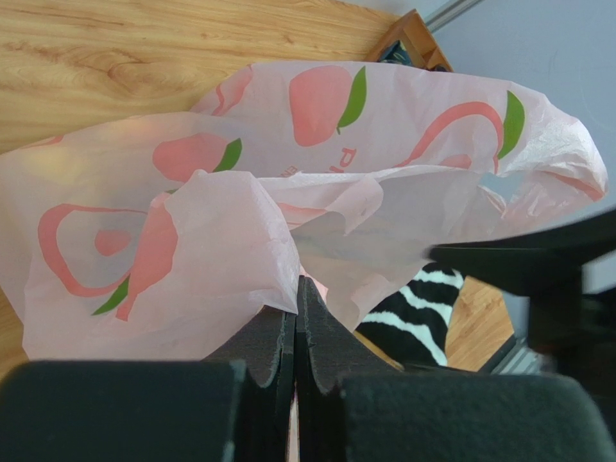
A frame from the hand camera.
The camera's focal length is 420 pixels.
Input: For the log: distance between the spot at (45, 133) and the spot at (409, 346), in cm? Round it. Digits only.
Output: 50
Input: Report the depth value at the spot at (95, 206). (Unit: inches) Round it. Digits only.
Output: 13
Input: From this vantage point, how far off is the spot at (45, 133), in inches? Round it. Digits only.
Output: 15
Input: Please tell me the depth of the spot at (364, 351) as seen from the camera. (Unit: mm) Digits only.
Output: 87
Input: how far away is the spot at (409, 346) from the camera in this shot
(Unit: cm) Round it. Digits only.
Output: 58
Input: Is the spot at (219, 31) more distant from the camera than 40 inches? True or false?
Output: False.
